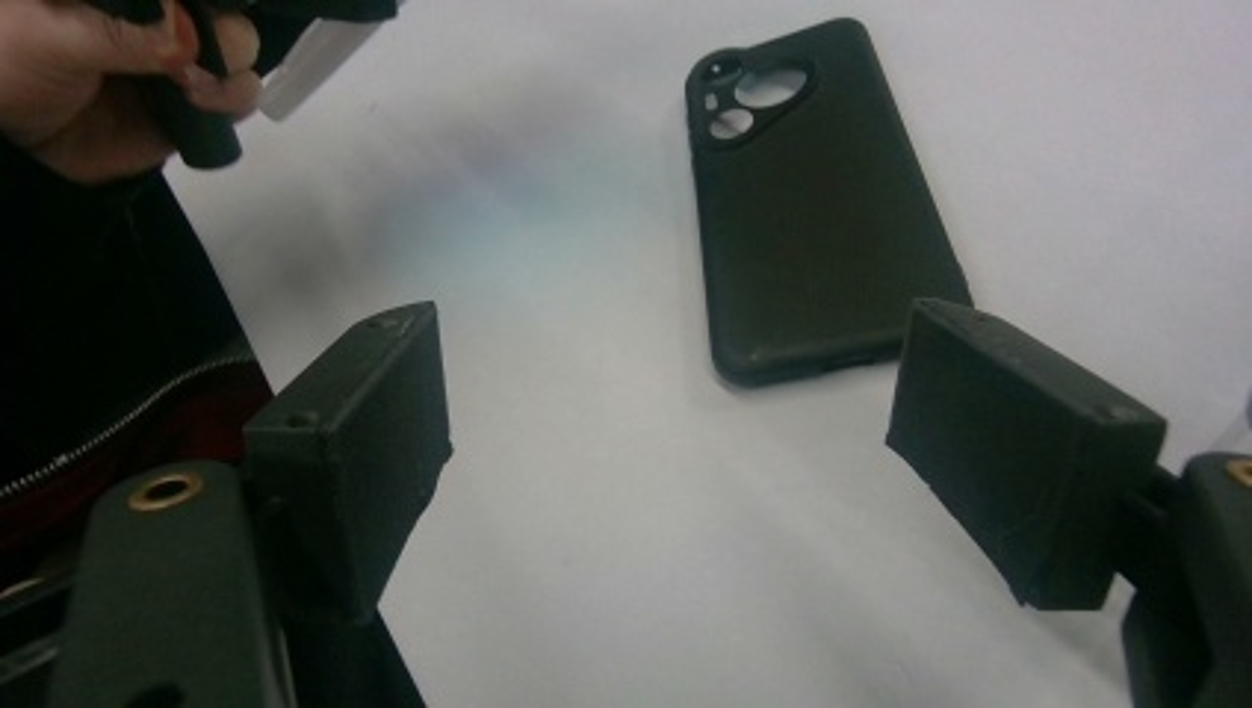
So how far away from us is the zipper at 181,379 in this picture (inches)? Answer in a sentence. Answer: In camera coordinates, the zipper at 181,379 has a depth of 12.2 inches.
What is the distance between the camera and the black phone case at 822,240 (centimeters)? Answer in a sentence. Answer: The distance from the camera to the black phone case at 822,240 is 21.0 centimeters.
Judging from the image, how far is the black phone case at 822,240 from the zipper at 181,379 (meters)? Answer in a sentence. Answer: A string stretched from the black phone case at 822,240 to the zipper at 181,379 would measure 0.302 meters.
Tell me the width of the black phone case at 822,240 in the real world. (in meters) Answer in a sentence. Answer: The width of the black phone case at 822,240 is 0.075 meters.
